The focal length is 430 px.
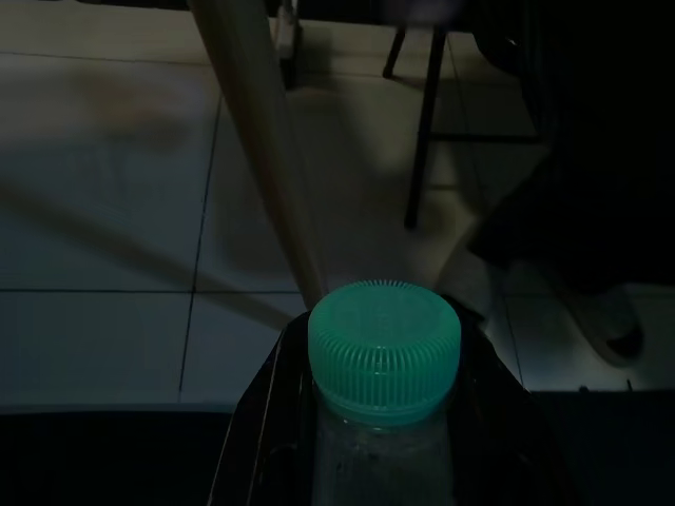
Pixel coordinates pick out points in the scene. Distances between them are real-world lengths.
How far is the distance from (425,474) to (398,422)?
0.010 metres

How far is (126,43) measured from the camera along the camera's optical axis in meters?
0.880

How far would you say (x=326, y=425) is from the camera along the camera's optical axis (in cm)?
7.0

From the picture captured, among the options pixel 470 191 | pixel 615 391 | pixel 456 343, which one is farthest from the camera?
pixel 470 191

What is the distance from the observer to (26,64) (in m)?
0.836

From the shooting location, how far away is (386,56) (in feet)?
3.033

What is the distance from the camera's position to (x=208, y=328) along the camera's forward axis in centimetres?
62.5

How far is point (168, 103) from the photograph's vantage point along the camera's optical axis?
832 millimetres

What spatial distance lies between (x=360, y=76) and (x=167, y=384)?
0.684 metres

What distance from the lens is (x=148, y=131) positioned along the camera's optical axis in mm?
805

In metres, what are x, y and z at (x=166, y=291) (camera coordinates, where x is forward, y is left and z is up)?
(0.647, 0.260, -0.069)

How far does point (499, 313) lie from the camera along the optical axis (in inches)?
26.02

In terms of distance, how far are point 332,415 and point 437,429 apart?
0.056ft

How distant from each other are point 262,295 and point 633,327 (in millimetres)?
557

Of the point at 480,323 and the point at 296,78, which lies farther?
the point at 296,78

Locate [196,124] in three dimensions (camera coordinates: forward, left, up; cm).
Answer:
(81.7, 26.9, 23.2)

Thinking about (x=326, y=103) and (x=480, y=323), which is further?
(x=326, y=103)

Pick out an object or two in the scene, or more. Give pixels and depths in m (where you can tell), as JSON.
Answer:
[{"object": "green ribbed cap", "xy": [385, 348], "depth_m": 0.064}, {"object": "table leg", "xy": [264, 149]}]
